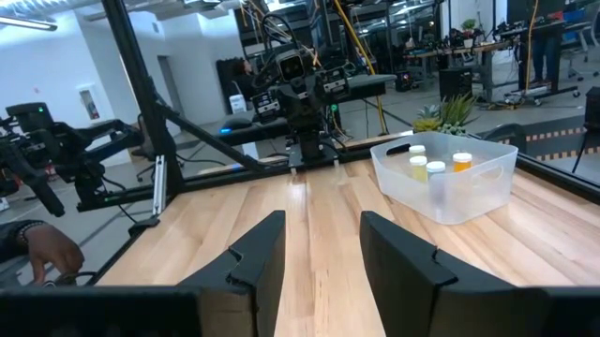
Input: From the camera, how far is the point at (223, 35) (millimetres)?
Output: 4411 millimetres
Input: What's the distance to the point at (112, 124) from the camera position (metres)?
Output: 0.900 metres
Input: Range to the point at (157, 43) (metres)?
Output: 4.410 metres
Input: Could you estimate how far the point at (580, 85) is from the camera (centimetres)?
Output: 341.7 centimetres
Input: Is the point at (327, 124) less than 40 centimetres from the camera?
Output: Nope
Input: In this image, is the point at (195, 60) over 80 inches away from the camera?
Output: Yep
